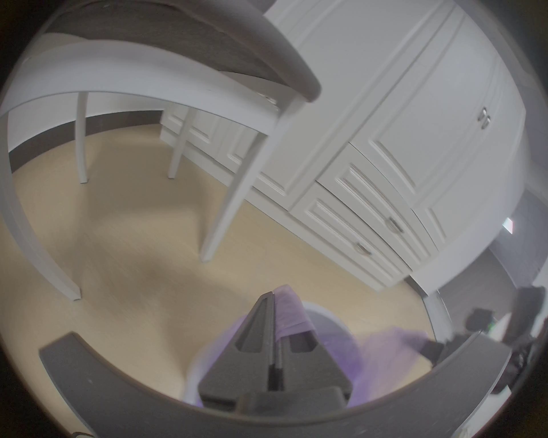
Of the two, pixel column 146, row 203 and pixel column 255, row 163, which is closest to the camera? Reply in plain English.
Going with pixel column 255, row 163.

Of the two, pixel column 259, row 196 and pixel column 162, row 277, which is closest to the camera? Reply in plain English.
Going with pixel column 162, row 277.

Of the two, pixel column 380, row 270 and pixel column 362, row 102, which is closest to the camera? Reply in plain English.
Going with pixel column 362, row 102.

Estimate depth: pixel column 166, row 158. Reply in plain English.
Estimated at 55.2 centimetres.

